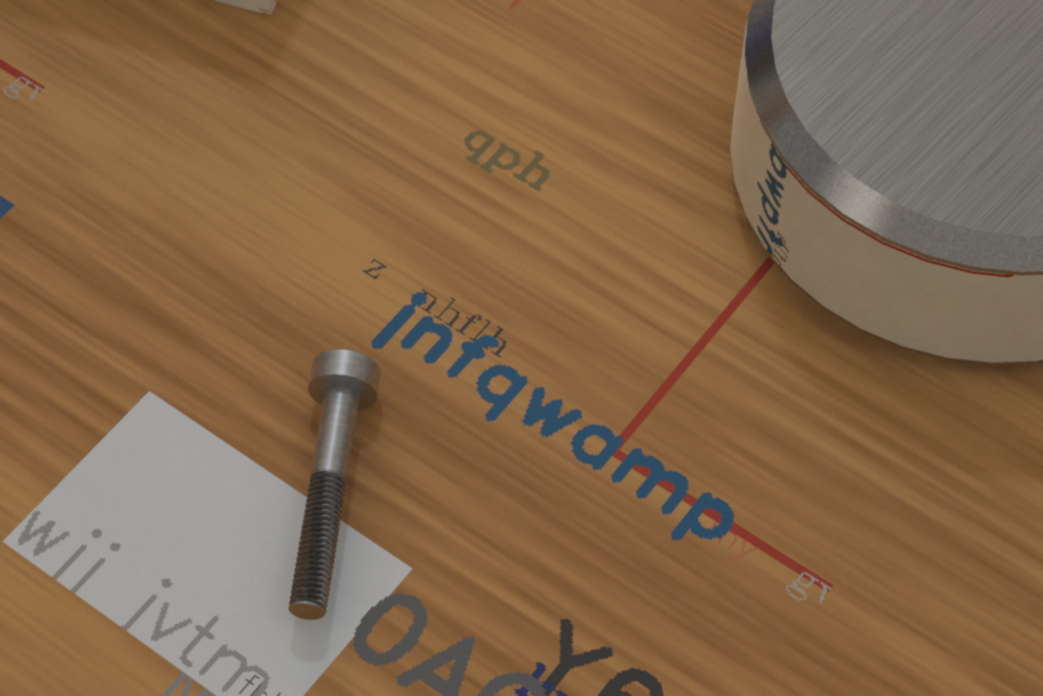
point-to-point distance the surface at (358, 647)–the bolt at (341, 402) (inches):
1.6
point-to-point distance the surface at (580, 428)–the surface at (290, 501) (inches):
1.9
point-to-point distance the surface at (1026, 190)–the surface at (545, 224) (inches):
3.3
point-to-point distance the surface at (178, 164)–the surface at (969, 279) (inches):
5.5
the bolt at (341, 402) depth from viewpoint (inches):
14.7
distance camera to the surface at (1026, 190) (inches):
14.4
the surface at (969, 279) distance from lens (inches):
14.4
